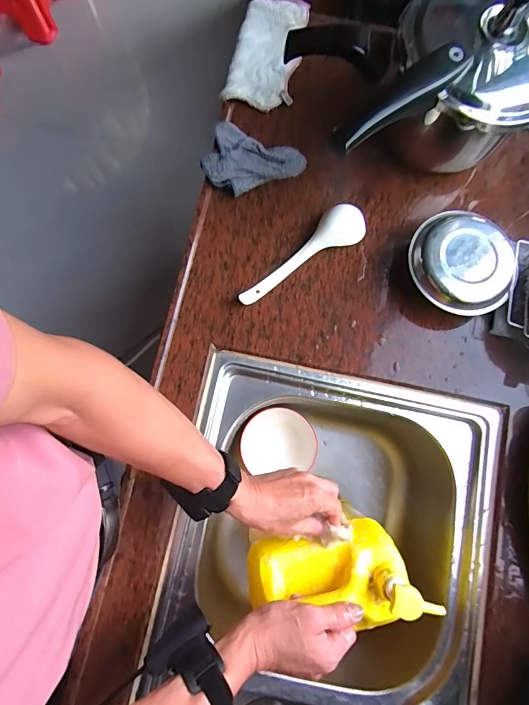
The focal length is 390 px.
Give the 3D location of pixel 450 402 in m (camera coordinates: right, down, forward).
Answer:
(0.264, 0.071, 0.552)

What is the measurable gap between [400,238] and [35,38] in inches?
66.68

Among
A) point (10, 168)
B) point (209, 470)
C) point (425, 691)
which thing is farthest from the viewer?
point (10, 168)

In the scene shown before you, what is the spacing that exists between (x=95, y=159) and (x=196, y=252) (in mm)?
1416

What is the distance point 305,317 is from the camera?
1.864ft

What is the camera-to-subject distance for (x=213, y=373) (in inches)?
21.96

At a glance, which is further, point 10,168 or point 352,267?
point 10,168

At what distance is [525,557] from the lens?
0.51 m

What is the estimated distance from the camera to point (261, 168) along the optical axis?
585 mm

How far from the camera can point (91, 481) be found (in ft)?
1.16

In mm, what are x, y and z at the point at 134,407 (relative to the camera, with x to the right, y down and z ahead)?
(-111, 47, 332)

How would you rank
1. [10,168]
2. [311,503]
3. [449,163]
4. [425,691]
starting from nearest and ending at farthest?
[311,503] → [425,691] → [449,163] → [10,168]

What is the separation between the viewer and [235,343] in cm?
55.7

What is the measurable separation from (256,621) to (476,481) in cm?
35.5

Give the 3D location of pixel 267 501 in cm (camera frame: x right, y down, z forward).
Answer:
(0.3, 16.6, 43.2)

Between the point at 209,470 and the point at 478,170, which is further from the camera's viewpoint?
the point at 478,170

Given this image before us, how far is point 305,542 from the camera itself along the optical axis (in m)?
0.49

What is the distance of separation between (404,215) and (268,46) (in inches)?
14.33

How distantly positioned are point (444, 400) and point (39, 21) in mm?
1894

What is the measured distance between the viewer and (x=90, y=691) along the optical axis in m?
0.47

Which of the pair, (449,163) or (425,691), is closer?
(425,691)

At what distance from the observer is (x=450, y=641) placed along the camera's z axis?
504 mm

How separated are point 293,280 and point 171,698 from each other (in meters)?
0.49
